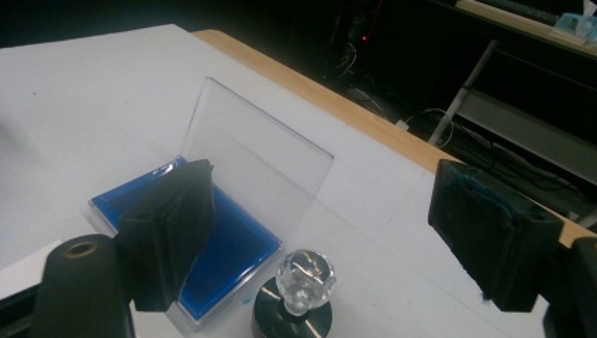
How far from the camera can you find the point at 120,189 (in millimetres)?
254

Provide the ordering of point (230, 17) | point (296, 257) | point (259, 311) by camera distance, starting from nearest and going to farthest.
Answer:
point (296, 257), point (259, 311), point (230, 17)

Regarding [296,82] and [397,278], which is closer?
[397,278]

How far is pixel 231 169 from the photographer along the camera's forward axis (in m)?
0.271

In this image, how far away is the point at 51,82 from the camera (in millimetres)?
368

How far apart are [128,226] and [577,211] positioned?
198.9cm

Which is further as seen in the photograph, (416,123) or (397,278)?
(416,123)

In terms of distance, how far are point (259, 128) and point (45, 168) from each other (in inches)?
7.88

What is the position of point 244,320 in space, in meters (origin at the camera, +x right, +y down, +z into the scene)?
(-0.037, 0.105, 0.211)

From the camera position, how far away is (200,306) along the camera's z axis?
19.9 centimetres

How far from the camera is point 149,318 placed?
0.657 ft

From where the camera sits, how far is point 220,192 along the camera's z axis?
0.272m

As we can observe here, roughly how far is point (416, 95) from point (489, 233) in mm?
1886

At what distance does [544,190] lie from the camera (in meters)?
1.545

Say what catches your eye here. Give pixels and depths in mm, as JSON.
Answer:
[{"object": "round stamp", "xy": [303, 280], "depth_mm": 165}]

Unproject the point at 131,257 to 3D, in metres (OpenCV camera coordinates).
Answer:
(-0.035, 0.018, 0.063)

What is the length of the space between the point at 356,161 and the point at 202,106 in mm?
192

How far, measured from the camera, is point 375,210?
317mm
